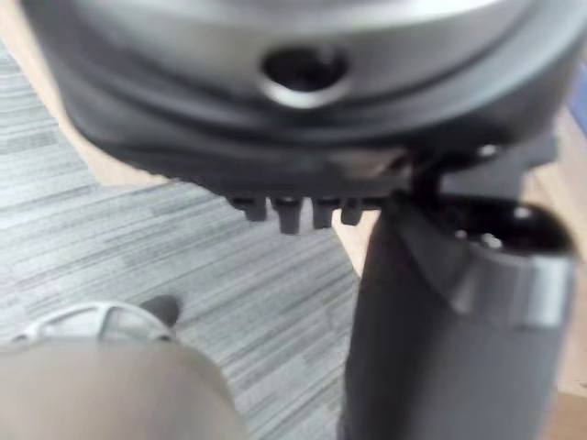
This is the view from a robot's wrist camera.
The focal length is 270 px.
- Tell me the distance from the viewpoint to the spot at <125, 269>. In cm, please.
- 51.6 cm, roughly.
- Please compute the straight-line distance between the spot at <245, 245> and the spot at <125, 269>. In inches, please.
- That's roughly 9.1 in.
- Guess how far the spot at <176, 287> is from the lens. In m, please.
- The spot at <176, 287> sits about 0.539 m away.
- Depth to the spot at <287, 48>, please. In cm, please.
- 4.0 cm, roughly.
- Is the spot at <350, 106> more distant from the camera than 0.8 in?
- Yes
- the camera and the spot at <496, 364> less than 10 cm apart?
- Yes
